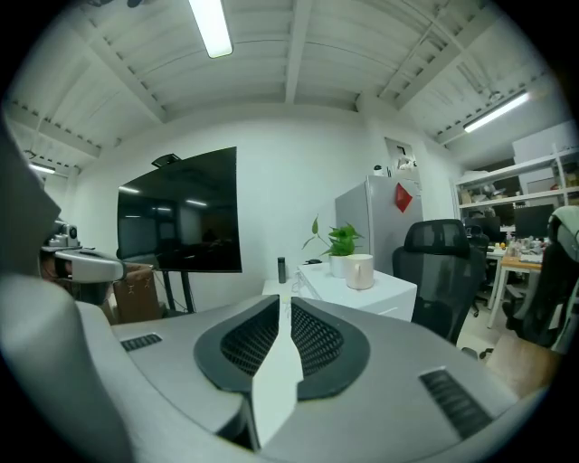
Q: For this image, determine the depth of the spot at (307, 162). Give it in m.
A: 1.28 m
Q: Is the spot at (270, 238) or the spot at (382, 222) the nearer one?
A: the spot at (382, 222)
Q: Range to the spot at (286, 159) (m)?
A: 1.26 m
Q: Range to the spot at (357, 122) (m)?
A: 1.33 m
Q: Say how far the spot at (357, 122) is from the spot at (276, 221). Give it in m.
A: 1.62 m
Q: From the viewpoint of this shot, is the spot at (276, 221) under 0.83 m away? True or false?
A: false
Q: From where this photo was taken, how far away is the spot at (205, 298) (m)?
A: 1.17 m
